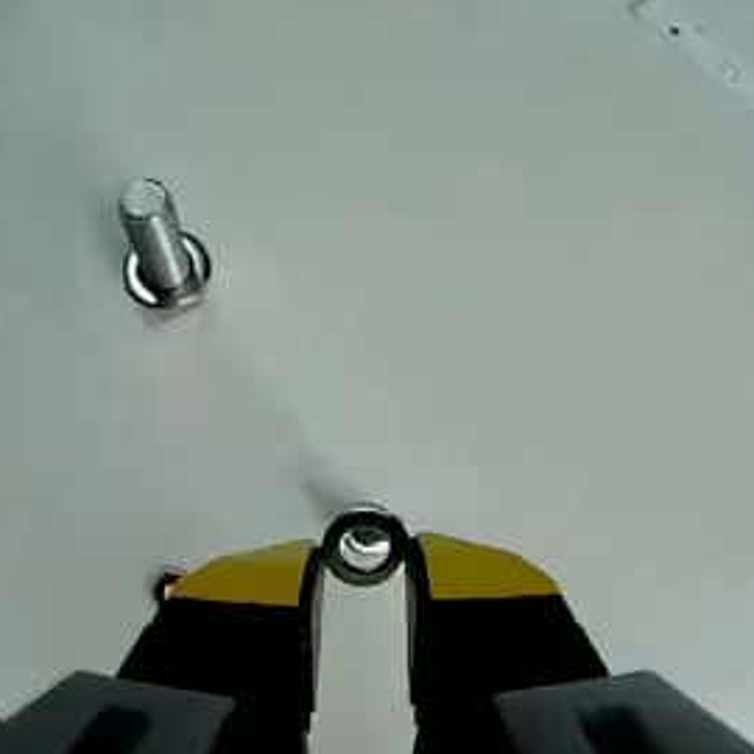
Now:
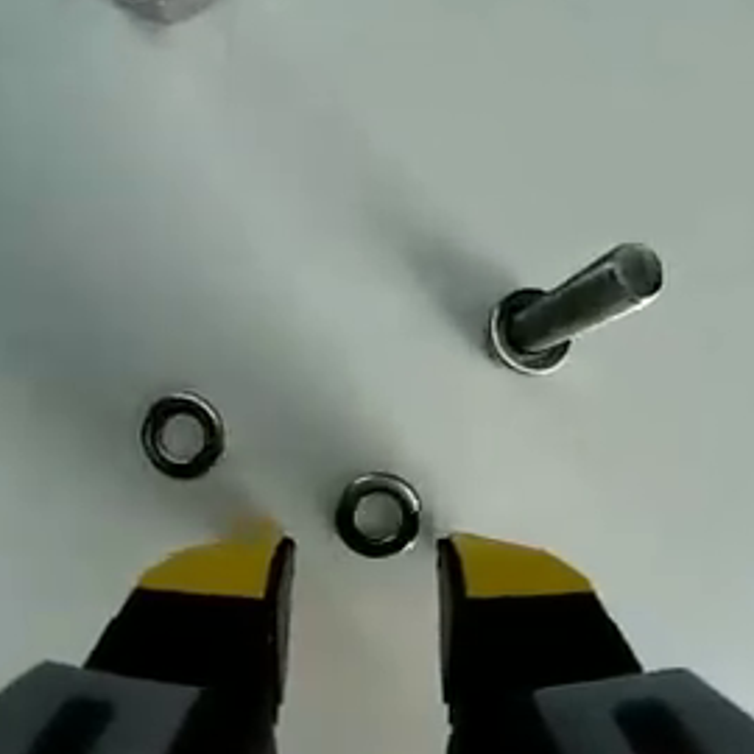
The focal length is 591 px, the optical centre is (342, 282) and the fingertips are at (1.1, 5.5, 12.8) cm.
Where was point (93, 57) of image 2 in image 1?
[111, 332]
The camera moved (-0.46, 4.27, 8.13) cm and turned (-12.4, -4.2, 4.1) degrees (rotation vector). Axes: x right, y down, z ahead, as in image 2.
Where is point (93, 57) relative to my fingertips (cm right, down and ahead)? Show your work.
Same point in image 1: (111, 332)
Lens distortion: too large to triangulate
Estimated depth ≈ 15.2 cm
Right of the camera ≈ -7.2 cm
Down from the camera ≈ -6.6 cm
Offset = (right, down, depth) - fingertips = (-7.2, -6.6, 15.2) - (1.1, 5.5, 12.8) = (-8.3, -12.1, 2.4) cm
If I closed now, would that point be between the fingertips? no
